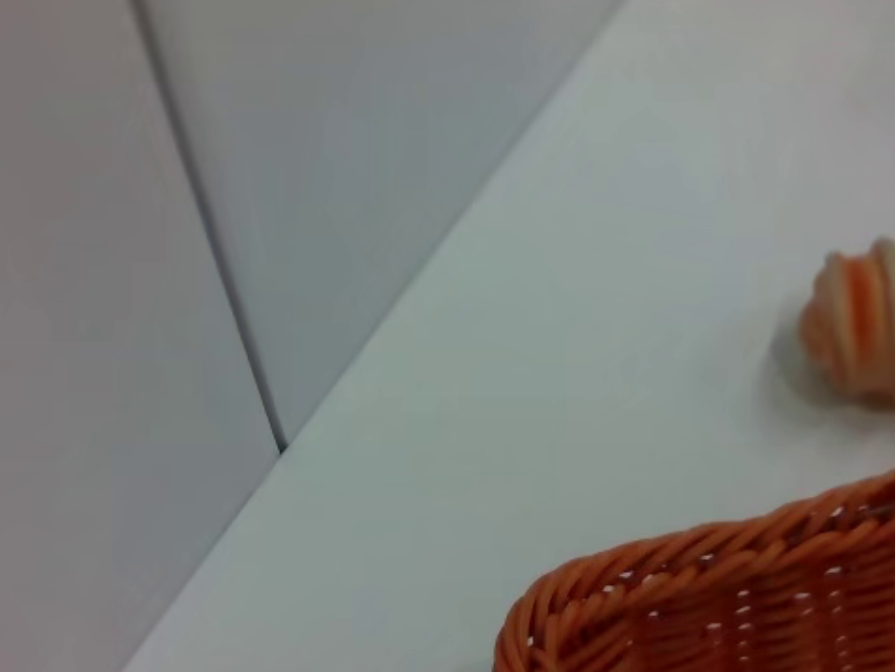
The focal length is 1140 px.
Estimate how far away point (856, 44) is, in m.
0.553
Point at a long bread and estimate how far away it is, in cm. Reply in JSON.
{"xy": [882, 321], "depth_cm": 38.5}
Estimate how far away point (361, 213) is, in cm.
42.8
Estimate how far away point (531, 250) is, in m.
0.499
